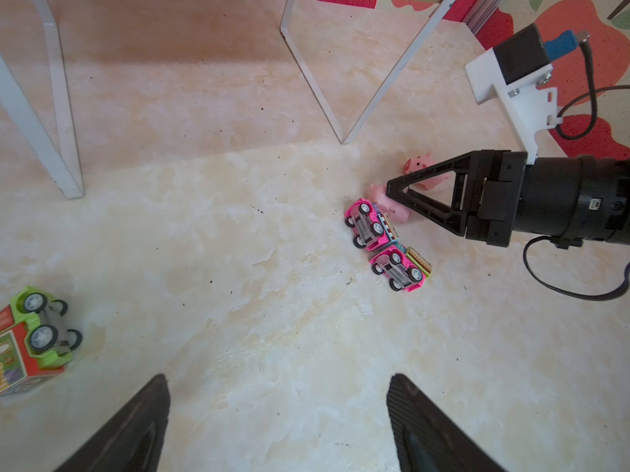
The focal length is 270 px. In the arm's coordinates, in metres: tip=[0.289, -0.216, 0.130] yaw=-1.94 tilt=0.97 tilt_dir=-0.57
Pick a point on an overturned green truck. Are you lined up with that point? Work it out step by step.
Overturned green truck: at (28, 334)
Where the gripper would land if it went straight down: (236, 382)
Error right in the picture ≈ -0.126 m
Error up in the picture ≈ 0.023 m
Picture right, in the arm's axes = (cos(yaw), sin(yaw)) = (cos(-1.94), sin(-1.94)) = (-0.361, -0.933)
Picture up, in the arm's axes = (-sin(yaw), cos(yaw)) = (0.933, -0.361)
Move = error right × picture right + error up × picture up = -0.126 × (-0.361, -0.933) + 0.023 × (0.933, -0.361) = (0.067, 0.109) m
New position = tip + move = (0.289, -0.216) + (0.067, 0.109) = (0.356, -0.107) m
Distance to move = √(0.067² + 0.109²) = 0.128 m
Lined up (within 0.02 m)? 0.128 ≥ 0.02, so no
